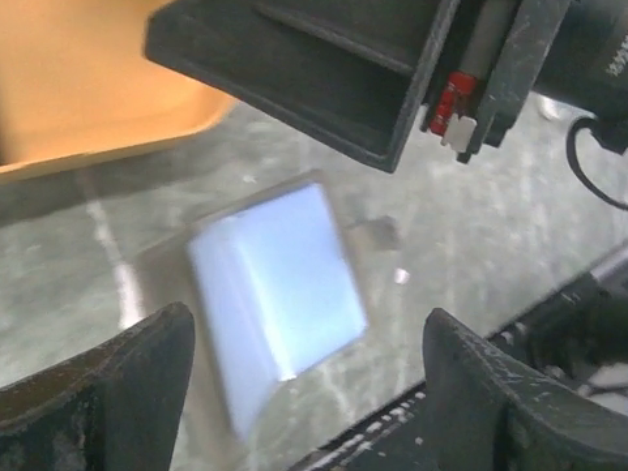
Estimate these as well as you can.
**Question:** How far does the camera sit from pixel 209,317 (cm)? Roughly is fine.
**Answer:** about 30 cm

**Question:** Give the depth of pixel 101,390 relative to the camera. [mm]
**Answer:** about 90 mm

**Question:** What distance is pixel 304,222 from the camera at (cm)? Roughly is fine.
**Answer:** about 33 cm

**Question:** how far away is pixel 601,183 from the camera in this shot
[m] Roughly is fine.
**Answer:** about 0.53 m

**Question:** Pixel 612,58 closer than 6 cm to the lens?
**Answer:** no

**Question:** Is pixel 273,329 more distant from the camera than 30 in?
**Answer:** no

